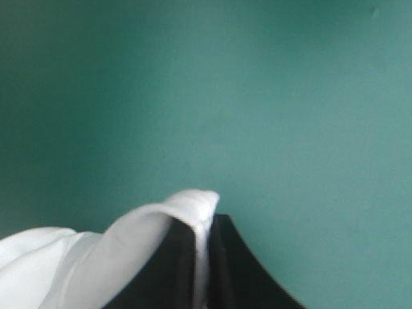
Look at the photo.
Is the spot at pixel column 5, row 47 out past 700 millimetres from the camera? True or false?
Answer: False
distance camera the spot at pixel column 95, row 21
Answer: 282 millimetres
What distance is the spot at pixel column 390, row 267 from the camera at?
Answer: 249 millimetres
